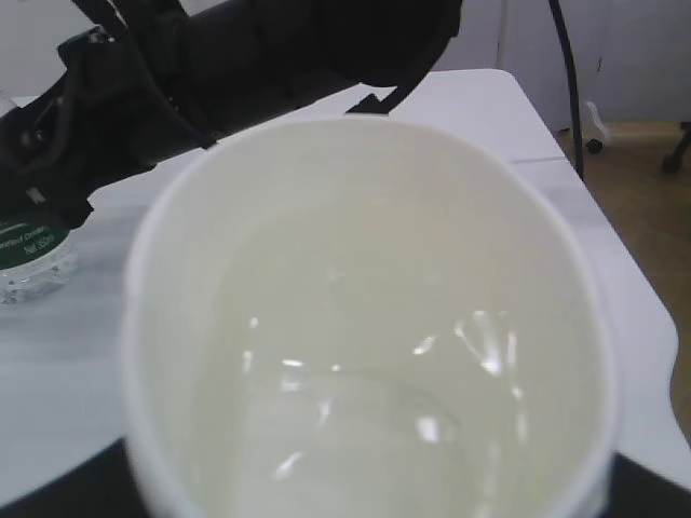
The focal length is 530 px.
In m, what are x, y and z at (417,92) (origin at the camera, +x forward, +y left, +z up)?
(0.547, -0.074, 0.153)

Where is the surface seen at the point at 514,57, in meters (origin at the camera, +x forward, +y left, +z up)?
(1.559, -0.492, 0.536)

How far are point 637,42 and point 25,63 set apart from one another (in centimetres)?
161.3

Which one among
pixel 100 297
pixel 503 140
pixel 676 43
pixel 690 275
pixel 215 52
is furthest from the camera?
pixel 676 43

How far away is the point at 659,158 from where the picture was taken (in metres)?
1.726

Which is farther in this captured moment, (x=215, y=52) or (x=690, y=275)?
(x=690, y=275)

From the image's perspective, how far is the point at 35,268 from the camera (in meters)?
0.315

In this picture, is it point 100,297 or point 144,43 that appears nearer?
point 144,43

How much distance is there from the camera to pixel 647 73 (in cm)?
167.4

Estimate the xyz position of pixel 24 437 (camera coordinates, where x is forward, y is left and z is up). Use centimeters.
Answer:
(24.0, 14.4, -8.8)

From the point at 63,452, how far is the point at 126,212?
0.677 feet

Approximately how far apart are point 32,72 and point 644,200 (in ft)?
5.028

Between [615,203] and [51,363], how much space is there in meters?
1.588

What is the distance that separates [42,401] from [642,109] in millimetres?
1932

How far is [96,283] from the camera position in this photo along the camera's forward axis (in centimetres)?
33.1

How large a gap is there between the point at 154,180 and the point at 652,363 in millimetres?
369

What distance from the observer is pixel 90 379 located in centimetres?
26.7

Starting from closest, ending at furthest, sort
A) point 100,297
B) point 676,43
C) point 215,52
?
1. point 215,52
2. point 100,297
3. point 676,43

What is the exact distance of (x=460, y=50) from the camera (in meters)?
1.507

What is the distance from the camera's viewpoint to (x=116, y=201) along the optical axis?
415 millimetres

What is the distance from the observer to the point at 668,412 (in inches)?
8.96

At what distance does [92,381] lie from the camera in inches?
10.48
